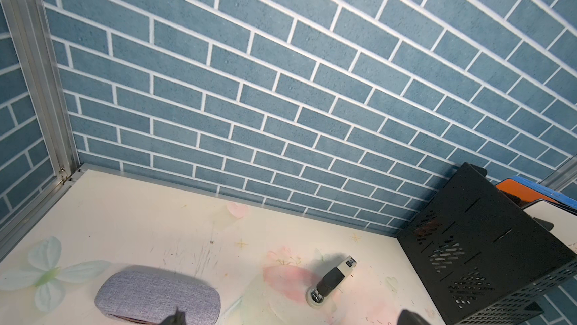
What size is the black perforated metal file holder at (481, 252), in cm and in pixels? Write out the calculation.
True size ≈ 27.3 cm
Edges: (438, 310), (527, 213)
Apparent size = √((527 - 438)² + (310 - 213)²) = 132 px
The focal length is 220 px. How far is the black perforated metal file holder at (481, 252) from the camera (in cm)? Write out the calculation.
Distance from the camera = focal length · true size / apparent size = 220 · 27.3 / 132 = 45.5 cm
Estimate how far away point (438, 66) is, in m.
0.43
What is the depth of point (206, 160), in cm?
51.1
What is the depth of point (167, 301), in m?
0.32
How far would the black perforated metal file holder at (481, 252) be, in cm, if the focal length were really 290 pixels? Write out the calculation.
Distance from the camera = focal length · true size / apparent size = 290 · 27.3 / 132 = 60.0 cm
